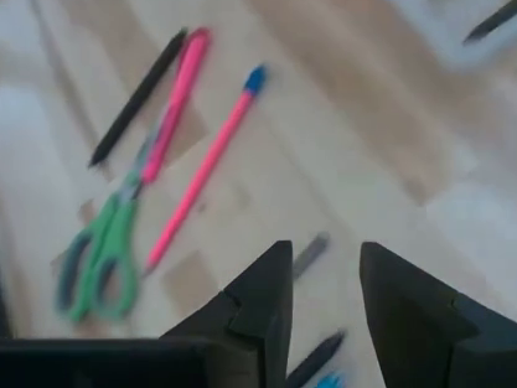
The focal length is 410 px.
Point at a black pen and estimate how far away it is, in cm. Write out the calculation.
Position in the image: (170, 52)
Endpoints: (91, 166), (186, 30)
Size in the image = sqrt((186 - 91)**2 + (166 - 30)**2) = 166 px
Actual size ~ 14.6 cm
Distance from the camera = focal length * actual size / size in the image = 410 * 14.6 / 166 = 36.1 cm
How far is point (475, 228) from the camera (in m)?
0.23
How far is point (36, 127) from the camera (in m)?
0.40
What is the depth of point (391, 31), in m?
0.29
